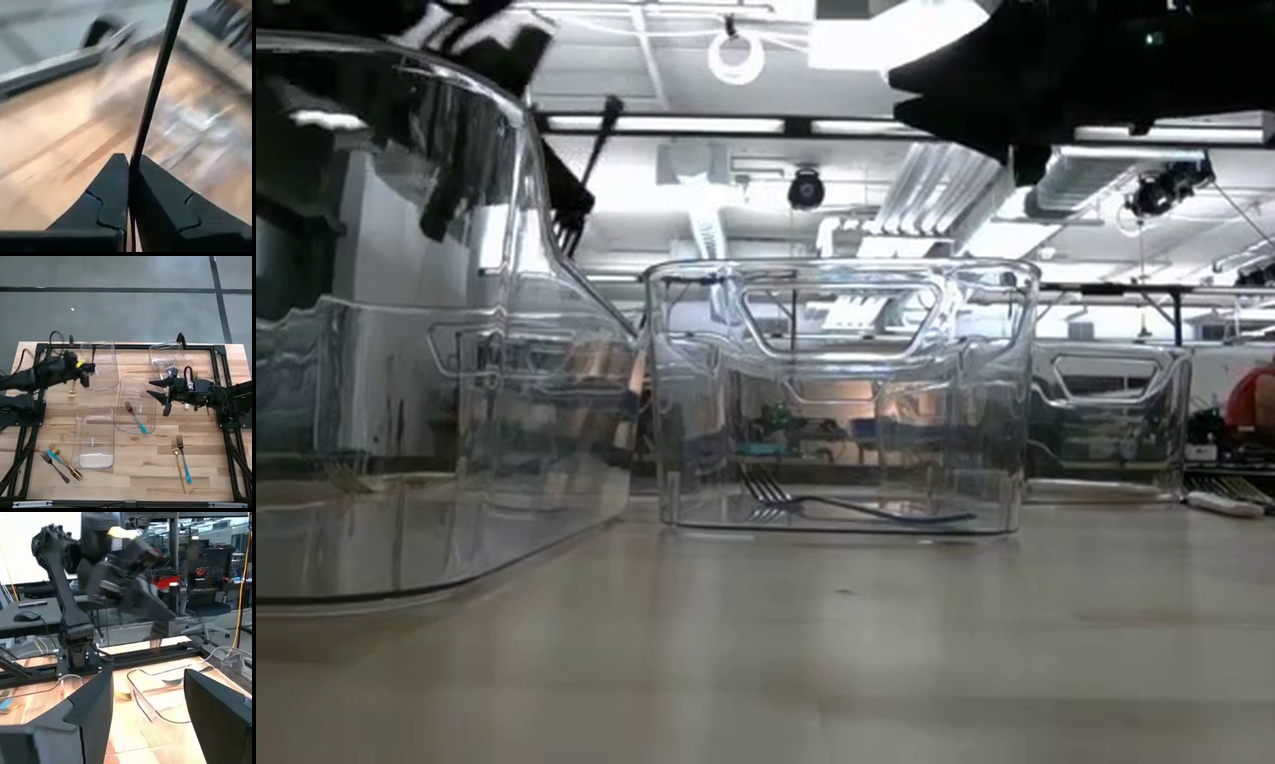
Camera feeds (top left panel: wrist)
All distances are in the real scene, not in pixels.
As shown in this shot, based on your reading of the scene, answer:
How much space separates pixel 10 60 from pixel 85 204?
1952 millimetres

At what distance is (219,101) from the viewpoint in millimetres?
630

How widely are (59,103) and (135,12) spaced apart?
294.8 cm

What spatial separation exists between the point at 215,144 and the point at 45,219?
320 mm

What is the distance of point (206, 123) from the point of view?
1.817ft

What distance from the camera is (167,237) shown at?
67 millimetres

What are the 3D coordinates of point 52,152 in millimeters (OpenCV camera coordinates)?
(-90, 32, 369)

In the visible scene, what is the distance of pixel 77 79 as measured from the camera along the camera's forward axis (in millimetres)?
488

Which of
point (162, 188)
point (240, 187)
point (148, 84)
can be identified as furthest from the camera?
point (148, 84)

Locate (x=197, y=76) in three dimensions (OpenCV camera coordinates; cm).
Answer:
(15.2, -10.8, 66.5)

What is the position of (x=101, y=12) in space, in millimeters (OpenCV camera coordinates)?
(-234, -1076, 2832)

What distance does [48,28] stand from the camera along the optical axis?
227.4 centimetres

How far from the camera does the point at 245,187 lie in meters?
0.478

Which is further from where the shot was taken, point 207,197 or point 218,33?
point 218,33

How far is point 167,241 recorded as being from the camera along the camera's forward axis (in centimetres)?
6.7

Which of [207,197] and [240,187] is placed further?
[240,187]

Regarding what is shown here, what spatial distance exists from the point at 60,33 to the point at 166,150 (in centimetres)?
205.8

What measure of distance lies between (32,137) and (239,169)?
33.0 centimetres

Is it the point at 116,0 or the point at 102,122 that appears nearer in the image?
the point at 102,122

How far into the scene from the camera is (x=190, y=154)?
0.473 metres

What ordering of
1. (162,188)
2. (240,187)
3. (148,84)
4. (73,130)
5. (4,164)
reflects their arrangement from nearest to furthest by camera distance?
(162,188)
(4,164)
(73,130)
(240,187)
(148,84)

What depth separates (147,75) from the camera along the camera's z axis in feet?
1.912

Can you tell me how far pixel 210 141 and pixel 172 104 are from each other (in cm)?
9.1
